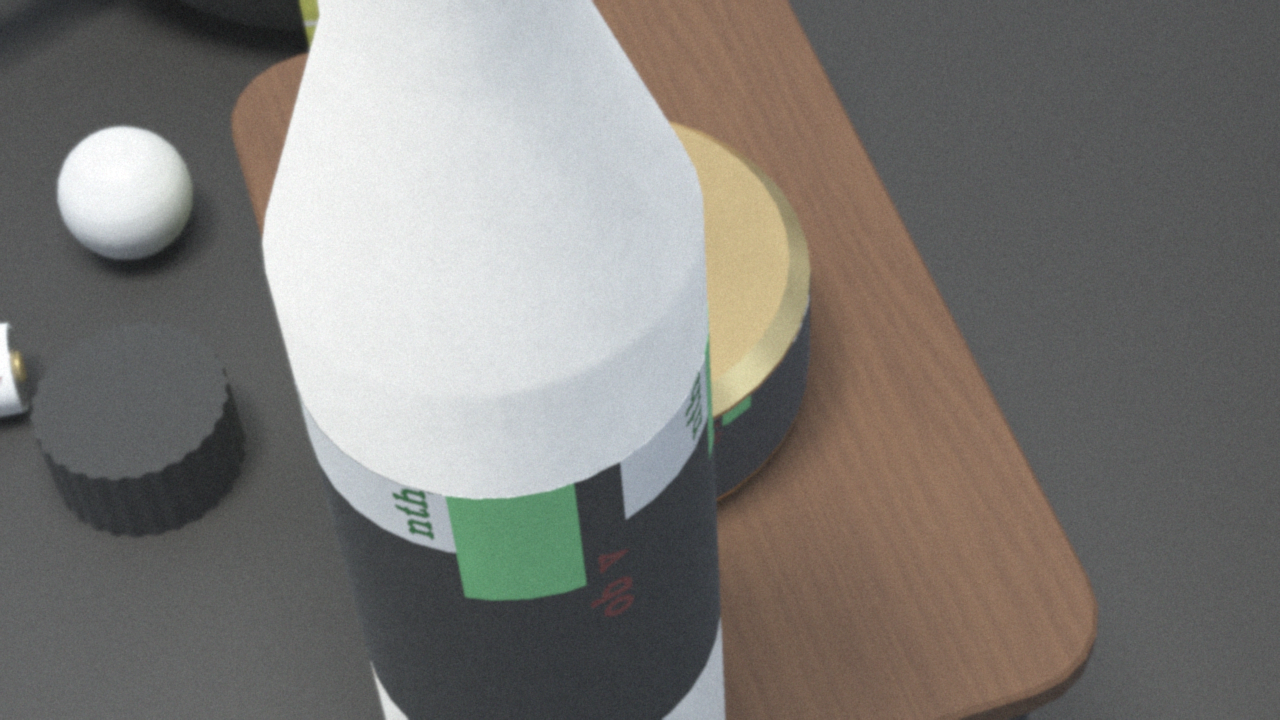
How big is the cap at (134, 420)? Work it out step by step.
True span ≈ 6.0 cm
Endpoints: (107, 330), (168, 530)
Apparent span = √((168 - 107)² + (530 - 330)²) = 209 px
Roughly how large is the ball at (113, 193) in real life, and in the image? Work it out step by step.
True span ≈ 3.9 cm
Endpoints: (58, 193), (191, 193)
Apparent span = 191 - 58 = 133 px
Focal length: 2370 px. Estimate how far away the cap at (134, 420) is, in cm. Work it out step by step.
Depth = focal length · true span / apparent span = 2370 · 6.0 / 209 = 68.0 cm
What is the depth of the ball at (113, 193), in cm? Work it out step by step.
Depth = focal length · true span / apparent span = 2370 · 3.9 / 133 = 69.5 cm
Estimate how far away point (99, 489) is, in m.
0.65
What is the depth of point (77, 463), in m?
0.65
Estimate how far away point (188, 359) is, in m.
0.67
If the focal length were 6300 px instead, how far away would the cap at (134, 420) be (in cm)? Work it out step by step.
Depth = focal length · true span / apparent span = 6300 · 6.0 / 209 = 180.9 cm
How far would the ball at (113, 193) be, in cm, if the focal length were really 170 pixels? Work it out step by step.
Depth = focal length · true span / apparent span = 170 · 3.9 / 133 = 5.0 cm
